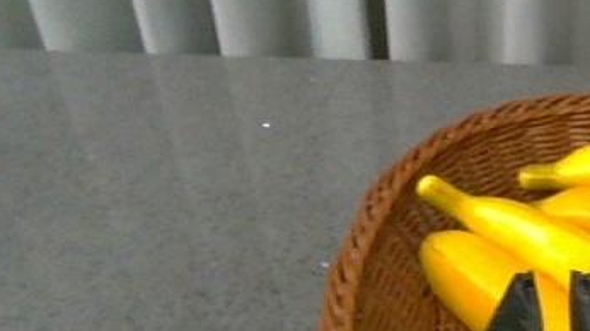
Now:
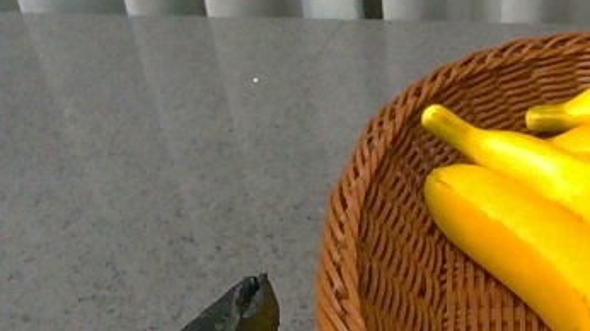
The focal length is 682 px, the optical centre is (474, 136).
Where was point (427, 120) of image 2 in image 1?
[422, 190]
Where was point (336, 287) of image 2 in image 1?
out of view
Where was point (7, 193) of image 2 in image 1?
[34, 244]
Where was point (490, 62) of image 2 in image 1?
[486, 123]
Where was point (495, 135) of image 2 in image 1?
[486, 203]
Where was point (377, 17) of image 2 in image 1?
[384, 57]
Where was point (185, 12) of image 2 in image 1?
[200, 51]
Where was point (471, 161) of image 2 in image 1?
[464, 227]
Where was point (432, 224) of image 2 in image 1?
[427, 286]
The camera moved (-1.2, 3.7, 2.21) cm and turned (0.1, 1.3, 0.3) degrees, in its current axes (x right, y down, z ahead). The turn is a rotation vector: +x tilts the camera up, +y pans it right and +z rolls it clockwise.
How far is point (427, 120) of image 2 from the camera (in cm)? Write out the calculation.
In image 1: (422, 190)
Lens distortion: small
Corrected for the turn = (422, 190) rotated by (-0.1, -1.3, -0.3) degrees = (407, 192)
Shift in y = 192 - 120 = 72 px
Pixels from centre = 192 - 136 = 56 px
Depth = (focal length * move down - pixels from centre * move ahead) / shift = (682 * 3.7 - 56 * 2.21) / 72 = (2523.4 - 123.76) / 72 = 2399.64 / 72 = 33.3 cm
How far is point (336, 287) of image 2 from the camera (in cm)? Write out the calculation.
In image 1: out of view, so can't triangulate
Depth ≈ 23.7 cm
